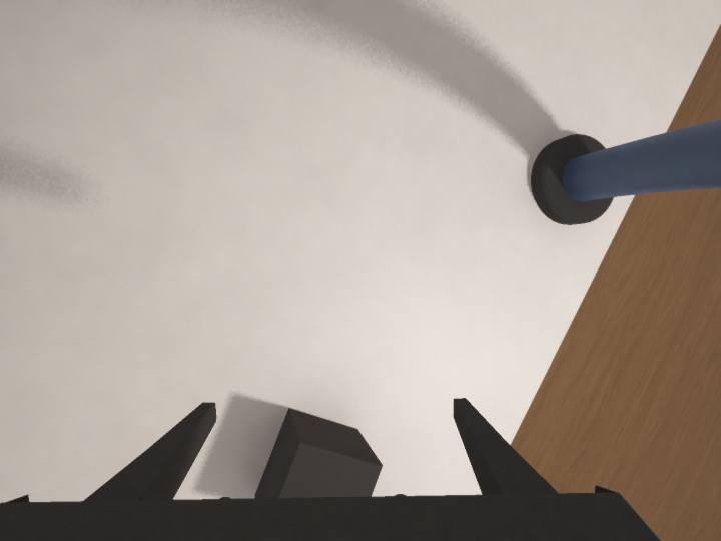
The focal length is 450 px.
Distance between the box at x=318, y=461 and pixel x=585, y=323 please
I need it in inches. 56.7 in.
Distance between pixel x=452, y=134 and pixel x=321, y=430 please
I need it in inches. 11.7 in.
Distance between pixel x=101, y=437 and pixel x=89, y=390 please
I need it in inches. 1.6 in.
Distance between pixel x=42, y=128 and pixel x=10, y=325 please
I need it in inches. 6.0 in.
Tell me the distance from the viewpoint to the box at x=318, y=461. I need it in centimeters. 33.2 cm.
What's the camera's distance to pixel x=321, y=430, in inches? 14.7 in.
